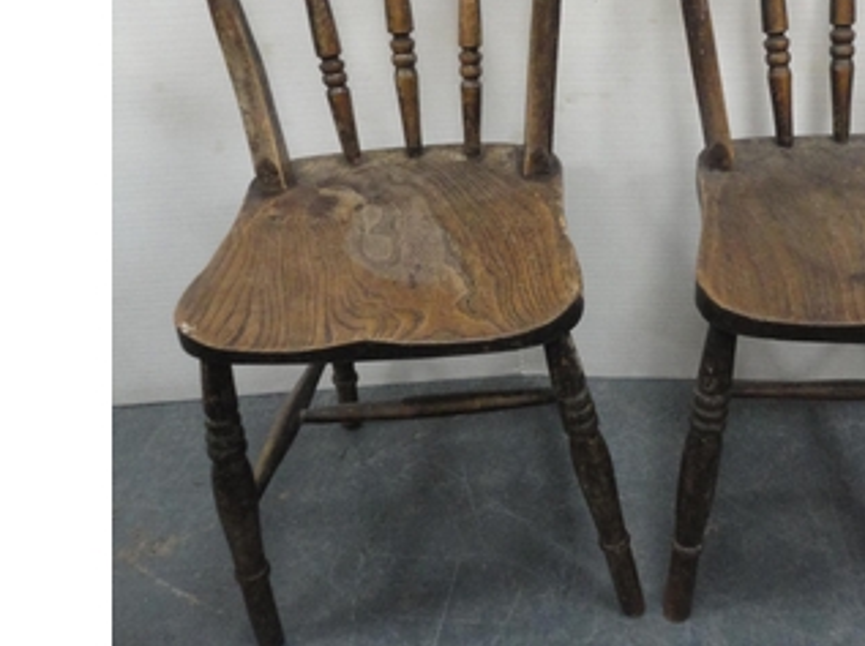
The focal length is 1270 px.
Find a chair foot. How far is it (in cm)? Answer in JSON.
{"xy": [699, 470], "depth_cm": 119.6}
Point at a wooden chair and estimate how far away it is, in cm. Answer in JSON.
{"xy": [358, 200], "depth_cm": 125.3}
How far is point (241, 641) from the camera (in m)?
1.27
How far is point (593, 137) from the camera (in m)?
1.46
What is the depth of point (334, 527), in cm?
140.1
